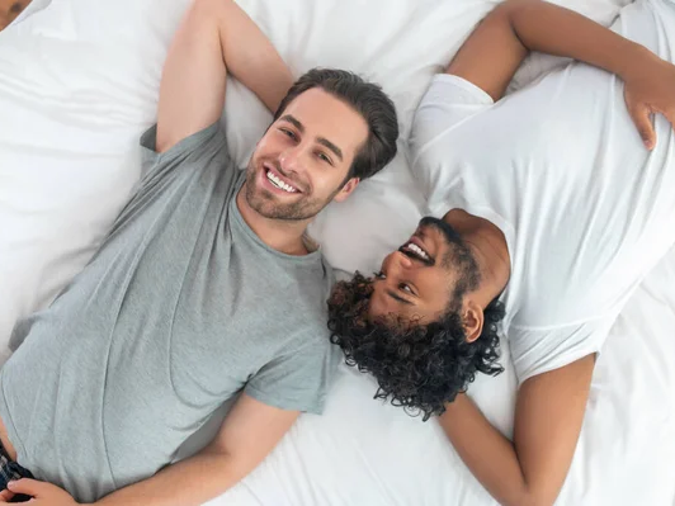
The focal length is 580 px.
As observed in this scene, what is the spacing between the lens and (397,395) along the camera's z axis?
1150mm

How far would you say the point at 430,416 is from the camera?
1.19 m

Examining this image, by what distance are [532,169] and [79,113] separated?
98 centimetres

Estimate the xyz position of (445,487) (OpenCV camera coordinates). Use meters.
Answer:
(0.22, 0.48, 1.19)

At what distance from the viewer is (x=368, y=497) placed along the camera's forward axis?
1194 millimetres

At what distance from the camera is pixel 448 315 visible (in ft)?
3.62

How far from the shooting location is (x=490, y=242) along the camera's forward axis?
120 cm

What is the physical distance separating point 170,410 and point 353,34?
902 mm

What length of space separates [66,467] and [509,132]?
3.57 feet

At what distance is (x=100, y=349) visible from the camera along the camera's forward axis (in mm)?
1107

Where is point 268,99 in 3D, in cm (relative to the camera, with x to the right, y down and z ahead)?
(-15, -34, 130)

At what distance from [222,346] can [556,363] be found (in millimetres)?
650

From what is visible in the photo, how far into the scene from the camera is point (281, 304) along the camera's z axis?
1.17 meters

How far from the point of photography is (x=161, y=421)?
44.5 inches

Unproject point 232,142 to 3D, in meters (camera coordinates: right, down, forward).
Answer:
(-0.24, -0.26, 1.35)

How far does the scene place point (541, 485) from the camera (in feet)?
3.59

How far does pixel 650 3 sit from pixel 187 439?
54.2 inches

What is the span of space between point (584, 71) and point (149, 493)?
1.22 meters
